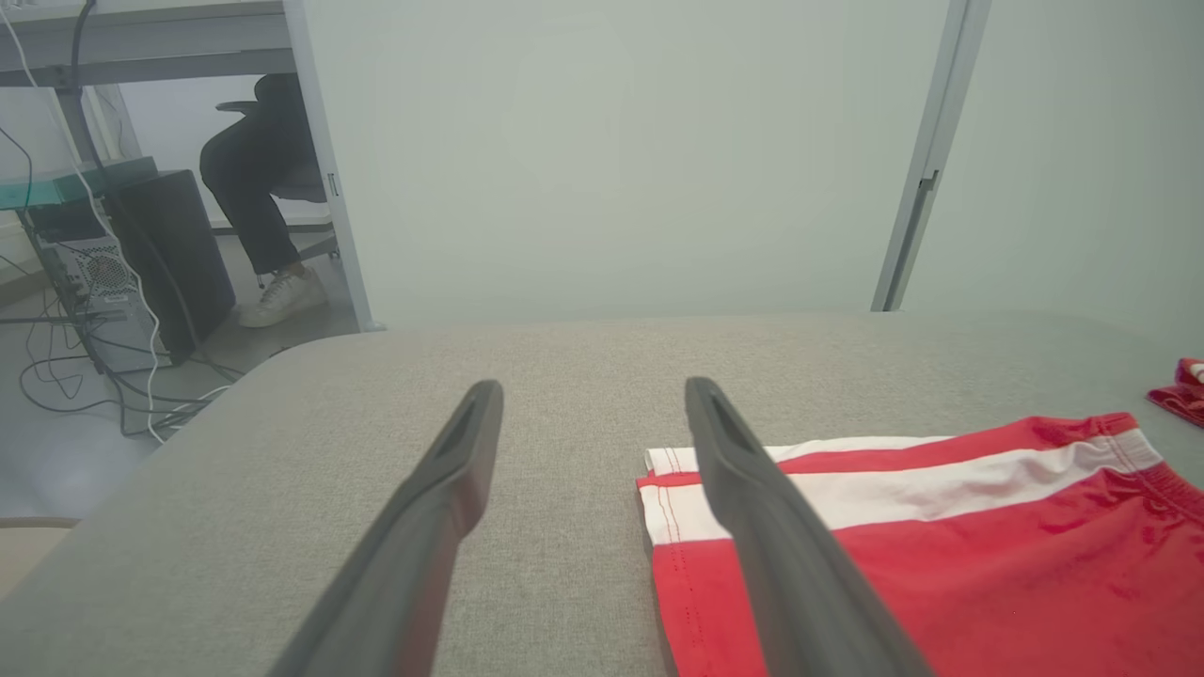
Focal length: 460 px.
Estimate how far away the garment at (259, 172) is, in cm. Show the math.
Real size ≈ 47.6 cm
Edge pixels: (246, 115), (282, 267)
Size in the image = √((282 − 246)² + (267 − 115)²) = 156 px
Distance from the camera = focal length × real size ÷ size in the image = 460 × 47.6 ÷ 156 = 140.4 cm
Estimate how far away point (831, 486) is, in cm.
27.4
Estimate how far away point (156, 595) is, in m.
0.231
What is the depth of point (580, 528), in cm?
26.4
